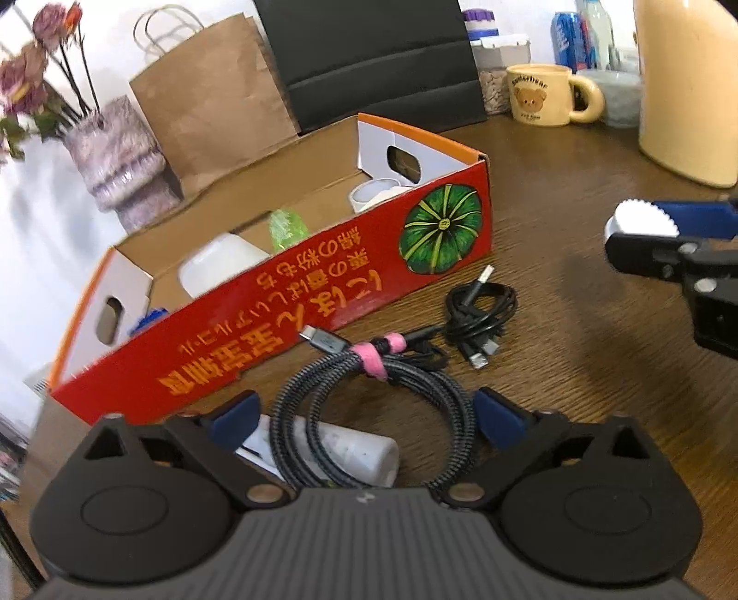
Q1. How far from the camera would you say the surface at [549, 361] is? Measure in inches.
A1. Roughly 6.4 in.

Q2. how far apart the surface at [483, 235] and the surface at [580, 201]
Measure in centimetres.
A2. Roughly 11.9 cm.

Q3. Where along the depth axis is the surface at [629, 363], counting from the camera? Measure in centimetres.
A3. Roughly 14.3 cm.

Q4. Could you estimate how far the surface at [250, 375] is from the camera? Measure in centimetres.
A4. Roughly 21.5 cm.

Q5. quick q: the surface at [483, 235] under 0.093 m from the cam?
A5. No.

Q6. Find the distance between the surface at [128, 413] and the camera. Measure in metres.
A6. Roughly 0.195 m.

